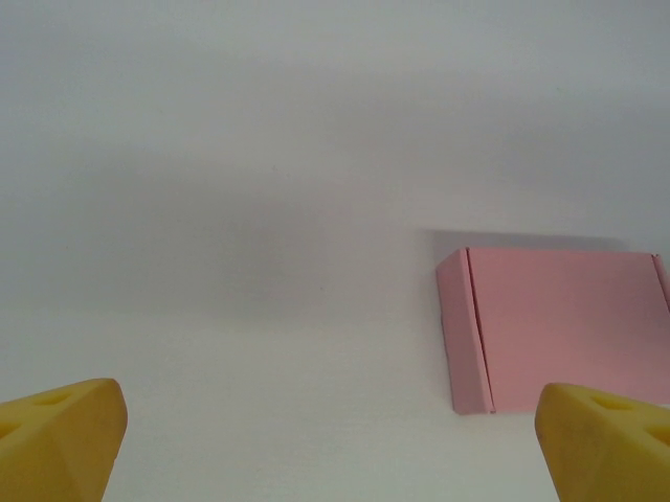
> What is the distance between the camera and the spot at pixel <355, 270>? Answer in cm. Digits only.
28.5
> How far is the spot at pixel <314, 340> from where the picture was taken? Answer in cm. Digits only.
26.3
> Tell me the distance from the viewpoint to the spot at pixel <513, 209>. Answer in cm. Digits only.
32.9
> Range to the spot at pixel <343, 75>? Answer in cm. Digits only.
34.0
